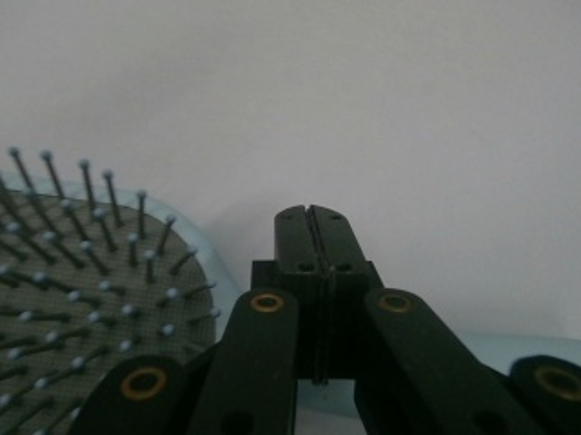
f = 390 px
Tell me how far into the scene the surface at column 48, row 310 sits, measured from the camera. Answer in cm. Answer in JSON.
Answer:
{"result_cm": 8}
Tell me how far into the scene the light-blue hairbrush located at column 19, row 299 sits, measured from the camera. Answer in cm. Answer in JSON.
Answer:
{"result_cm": 8}
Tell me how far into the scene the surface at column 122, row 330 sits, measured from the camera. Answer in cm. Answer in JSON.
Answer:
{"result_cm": 8}
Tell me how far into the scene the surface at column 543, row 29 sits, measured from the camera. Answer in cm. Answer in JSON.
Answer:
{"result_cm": 18}
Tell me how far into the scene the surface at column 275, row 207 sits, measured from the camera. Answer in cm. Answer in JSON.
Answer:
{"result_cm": 13}
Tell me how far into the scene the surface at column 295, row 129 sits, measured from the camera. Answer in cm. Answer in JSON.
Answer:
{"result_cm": 14}
